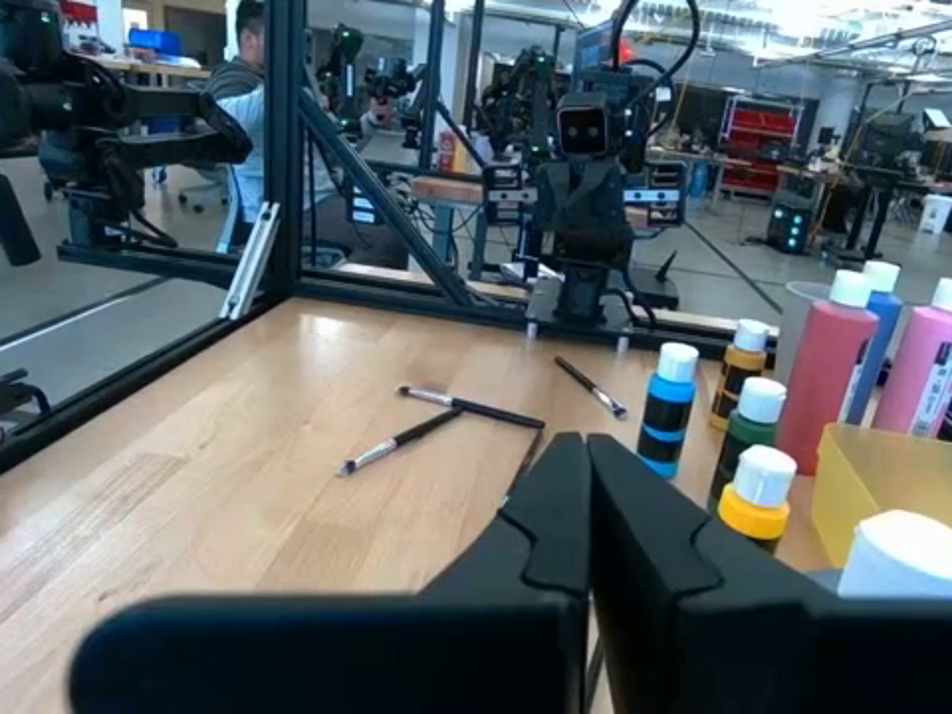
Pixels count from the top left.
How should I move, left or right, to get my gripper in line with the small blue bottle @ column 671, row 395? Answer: right
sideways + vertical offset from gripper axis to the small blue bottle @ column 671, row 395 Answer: right 3.6 inches, down 5.3 inches
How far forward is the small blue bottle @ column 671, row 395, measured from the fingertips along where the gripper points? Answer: 12.8 inches
